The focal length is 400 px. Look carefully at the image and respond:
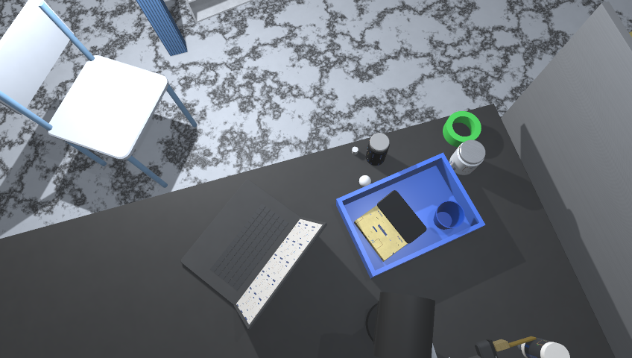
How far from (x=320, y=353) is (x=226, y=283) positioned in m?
0.354

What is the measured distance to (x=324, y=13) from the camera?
2.511 meters

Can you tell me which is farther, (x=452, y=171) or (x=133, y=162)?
(x=133, y=162)

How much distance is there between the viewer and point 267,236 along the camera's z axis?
130.2cm

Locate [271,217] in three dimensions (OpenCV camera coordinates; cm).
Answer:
(-14.5, 12.6, 132.1)

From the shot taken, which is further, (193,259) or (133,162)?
(133,162)

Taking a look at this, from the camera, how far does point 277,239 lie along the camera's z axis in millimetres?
1298

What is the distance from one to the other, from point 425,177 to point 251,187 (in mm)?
587

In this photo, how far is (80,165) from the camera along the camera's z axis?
7.347ft

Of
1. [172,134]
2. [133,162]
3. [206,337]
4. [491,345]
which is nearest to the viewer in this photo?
[491,345]

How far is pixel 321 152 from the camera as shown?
1401mm

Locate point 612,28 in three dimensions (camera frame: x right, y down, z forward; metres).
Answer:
(0.749, -0.379, 1.018)

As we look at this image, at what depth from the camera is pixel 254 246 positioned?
4.239 feet

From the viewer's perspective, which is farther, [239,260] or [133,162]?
[133,162]

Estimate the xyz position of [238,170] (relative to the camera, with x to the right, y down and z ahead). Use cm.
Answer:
(-42.5, -4.7, 220.1)

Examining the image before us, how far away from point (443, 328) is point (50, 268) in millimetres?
1255

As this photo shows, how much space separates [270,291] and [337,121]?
53.66 inches

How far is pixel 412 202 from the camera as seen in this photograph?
1.331 metres

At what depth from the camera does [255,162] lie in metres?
2.211

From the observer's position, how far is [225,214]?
1330 mm

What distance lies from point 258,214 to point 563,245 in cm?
109.6

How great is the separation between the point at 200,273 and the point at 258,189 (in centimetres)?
32.3

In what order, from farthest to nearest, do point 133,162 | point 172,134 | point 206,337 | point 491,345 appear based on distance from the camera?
point 172,134 > point 133,162 > point 206,337 > point 491,345
